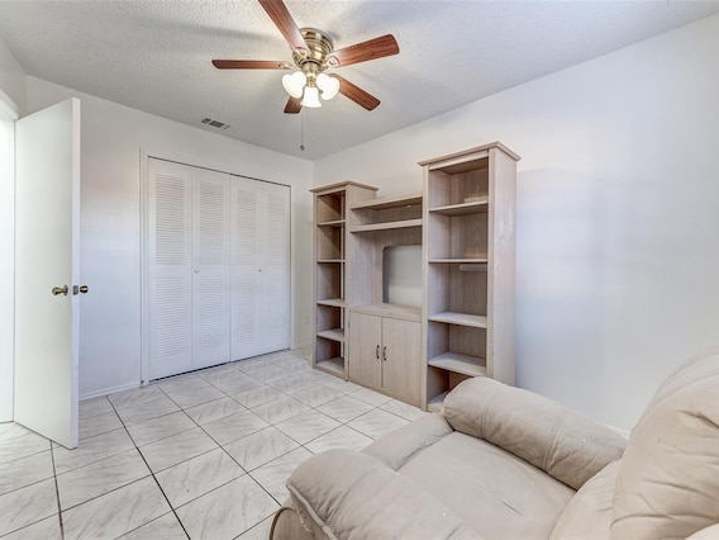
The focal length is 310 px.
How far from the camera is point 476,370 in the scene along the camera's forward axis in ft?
7.70

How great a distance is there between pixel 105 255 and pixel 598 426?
3596 mm

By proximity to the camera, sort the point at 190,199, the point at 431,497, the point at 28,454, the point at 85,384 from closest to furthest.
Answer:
the point at 431,497 < the point at 28,454 < the point at 85,384 < the point at 190,199

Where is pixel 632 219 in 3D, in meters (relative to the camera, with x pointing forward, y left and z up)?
(2.04, -1.79, 0.33)

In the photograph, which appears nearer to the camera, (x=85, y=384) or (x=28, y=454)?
(x=28, y=454)

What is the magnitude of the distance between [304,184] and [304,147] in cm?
55

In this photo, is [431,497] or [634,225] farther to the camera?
[634,225]

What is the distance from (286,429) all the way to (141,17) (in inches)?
108

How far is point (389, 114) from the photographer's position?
2999 millimetres

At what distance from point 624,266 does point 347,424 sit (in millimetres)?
2190

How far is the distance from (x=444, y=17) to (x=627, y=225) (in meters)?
1.74

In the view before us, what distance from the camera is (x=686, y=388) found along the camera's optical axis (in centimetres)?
62

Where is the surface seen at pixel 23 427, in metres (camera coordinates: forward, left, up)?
(2.22, 2.35, -1.10)

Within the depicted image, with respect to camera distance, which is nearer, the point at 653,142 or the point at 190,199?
the point at 653,142

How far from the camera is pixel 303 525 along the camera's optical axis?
84cm

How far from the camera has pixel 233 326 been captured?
367 centimetres

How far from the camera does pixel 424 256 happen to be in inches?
101

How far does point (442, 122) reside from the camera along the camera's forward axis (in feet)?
9.78

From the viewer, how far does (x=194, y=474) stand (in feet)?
5.78

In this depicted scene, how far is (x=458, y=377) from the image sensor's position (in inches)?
109

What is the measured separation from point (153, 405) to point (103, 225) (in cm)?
162

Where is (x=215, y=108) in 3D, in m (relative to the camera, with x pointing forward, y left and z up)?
(2.89, 1.31, 1.48)

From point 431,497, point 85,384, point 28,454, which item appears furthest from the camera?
point 85,384
